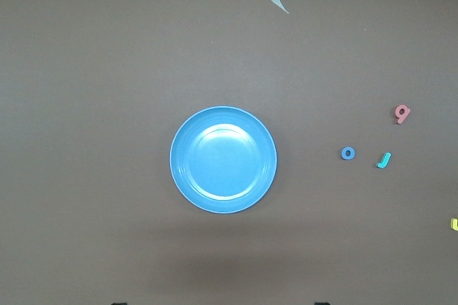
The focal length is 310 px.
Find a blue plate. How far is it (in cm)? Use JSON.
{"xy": [224, 155], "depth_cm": 59.4}
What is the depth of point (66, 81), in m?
0.576
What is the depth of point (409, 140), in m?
0.600
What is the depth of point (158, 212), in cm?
61.2
